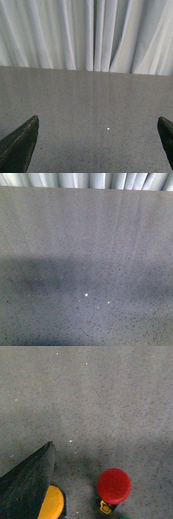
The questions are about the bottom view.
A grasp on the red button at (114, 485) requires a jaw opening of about 3.7 cm.
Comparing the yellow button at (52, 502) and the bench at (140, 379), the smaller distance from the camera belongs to the yellow button.
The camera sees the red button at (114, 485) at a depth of 19.8 cm.
